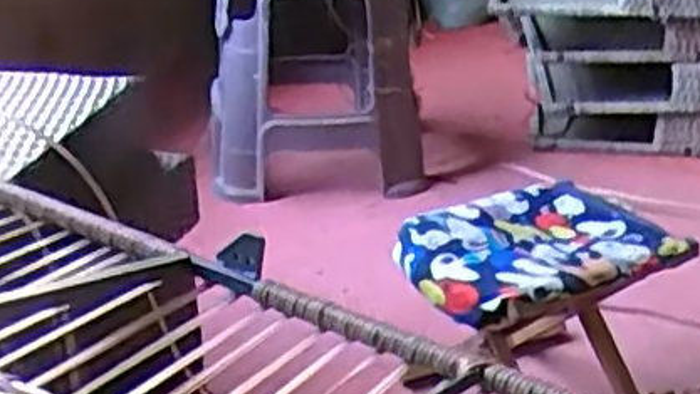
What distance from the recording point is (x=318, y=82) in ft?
7.303

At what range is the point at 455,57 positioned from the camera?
2.630 metres

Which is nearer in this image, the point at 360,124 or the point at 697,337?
the point at 697,337

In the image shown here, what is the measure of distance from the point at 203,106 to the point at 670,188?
972mm

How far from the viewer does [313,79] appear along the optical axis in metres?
2.205

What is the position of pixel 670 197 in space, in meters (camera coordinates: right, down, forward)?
(0.587, 0.000, 1.887)

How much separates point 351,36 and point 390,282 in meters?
0.592

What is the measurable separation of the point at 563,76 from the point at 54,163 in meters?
1.270

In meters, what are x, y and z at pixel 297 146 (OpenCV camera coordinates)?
(-0.094, -0.091, 1.852)

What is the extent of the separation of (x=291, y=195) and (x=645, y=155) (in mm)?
722

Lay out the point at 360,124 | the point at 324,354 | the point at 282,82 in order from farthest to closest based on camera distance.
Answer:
the point at 282,82 > the point at 360,124 > the point at 324,354

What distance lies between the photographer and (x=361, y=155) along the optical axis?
1.869 m

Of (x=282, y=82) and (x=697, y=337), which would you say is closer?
(x=697, y=337)

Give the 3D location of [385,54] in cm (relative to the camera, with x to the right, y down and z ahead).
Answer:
(6.6, -26.9, 194.5)

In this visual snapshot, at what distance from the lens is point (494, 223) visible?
49.47 inches

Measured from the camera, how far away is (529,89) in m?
2.244

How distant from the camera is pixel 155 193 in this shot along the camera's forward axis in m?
1.301

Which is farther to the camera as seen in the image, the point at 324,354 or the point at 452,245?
the point at 452,245

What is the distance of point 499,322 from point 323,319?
1.363 ft

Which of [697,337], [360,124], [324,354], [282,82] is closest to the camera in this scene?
[324,354]

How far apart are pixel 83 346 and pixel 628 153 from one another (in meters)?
1.528

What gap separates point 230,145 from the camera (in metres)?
1.900

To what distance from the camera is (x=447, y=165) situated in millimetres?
2144
